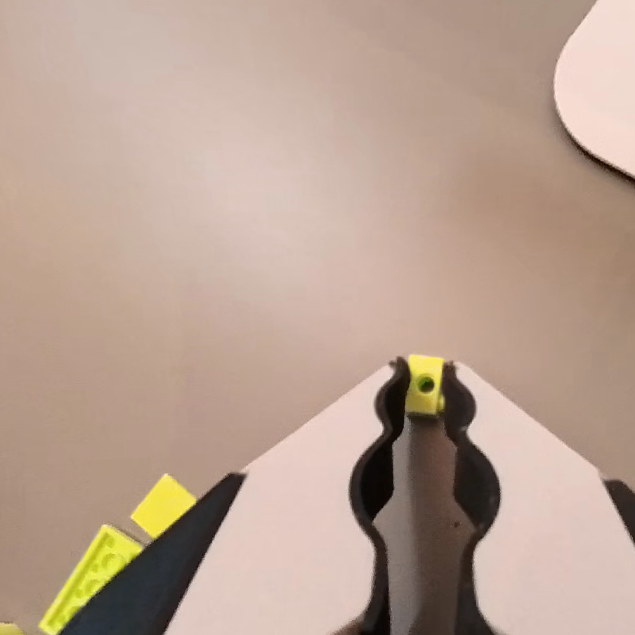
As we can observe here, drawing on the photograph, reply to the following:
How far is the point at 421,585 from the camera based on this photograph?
139mm

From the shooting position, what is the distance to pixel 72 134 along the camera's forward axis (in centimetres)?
23.1

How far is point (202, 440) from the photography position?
0.175 m

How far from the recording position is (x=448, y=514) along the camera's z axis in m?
0.144

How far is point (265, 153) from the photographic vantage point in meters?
0.204

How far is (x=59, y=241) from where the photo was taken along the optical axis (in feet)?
0.711

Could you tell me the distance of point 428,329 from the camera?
0.542 feet

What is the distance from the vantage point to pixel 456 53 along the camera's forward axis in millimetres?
195

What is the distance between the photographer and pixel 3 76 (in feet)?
0.821
